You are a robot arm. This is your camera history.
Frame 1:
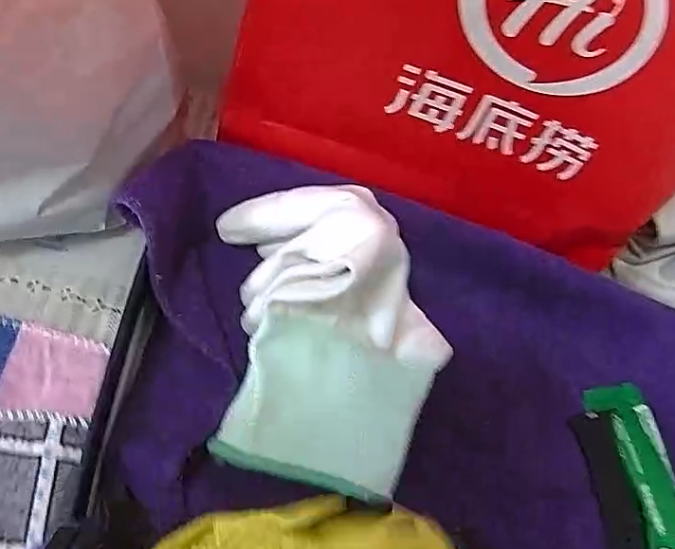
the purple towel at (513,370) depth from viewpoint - 27.7 centimeters
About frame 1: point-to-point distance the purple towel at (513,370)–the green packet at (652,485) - 10.1 centimeters
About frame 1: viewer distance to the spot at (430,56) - 22.1 centimeters
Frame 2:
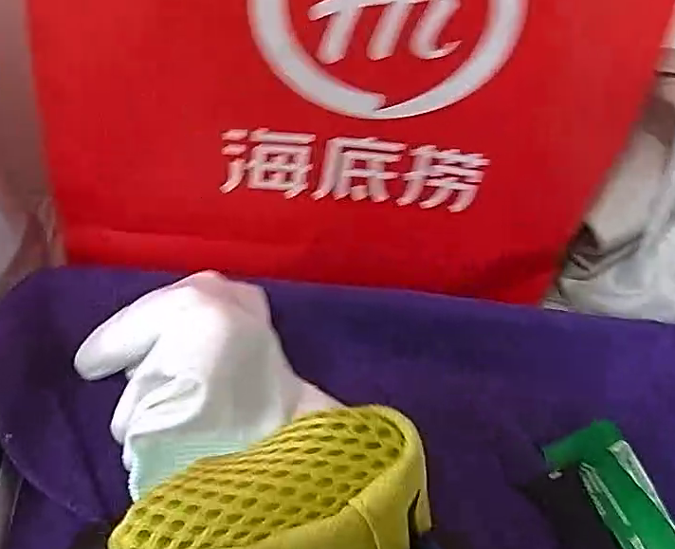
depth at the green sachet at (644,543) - 21.0 centimeters
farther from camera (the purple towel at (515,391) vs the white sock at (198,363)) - the purple towel
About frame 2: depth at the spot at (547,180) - 22.6 centimeters
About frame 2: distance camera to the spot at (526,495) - 22.4 centimeters
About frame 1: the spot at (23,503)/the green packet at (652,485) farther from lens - the green packet at (652,485)
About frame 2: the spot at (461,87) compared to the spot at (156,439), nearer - the spot at (156,439)
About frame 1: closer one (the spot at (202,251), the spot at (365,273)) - the spot at (365,273)
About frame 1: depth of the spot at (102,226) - 23.7 centimeters
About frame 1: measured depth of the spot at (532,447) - 25.4 centimeters
